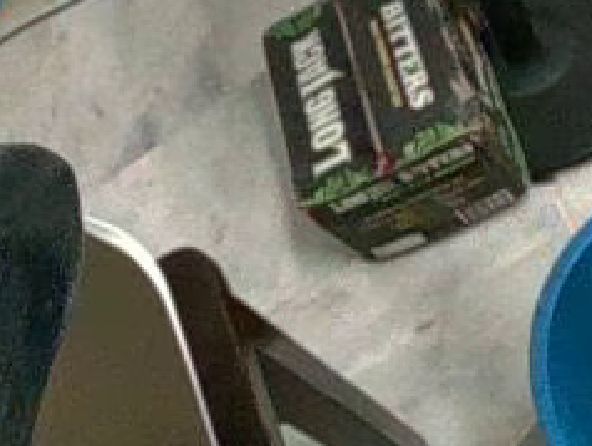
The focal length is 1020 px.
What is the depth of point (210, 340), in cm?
54.9
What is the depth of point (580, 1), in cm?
103.1
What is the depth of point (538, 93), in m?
1.005
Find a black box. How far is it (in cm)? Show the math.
Position in the image: (404, 153)
Edges: (288, 151), (488, 67)
Apparent span = √((488 - 288)² + (151 - 67)²) = 217 px
Actual span ≈ 20.2 cm
Distance = focal length · actual span / apparent span = 1020 · 20.2 / 217 = 94.9 cm
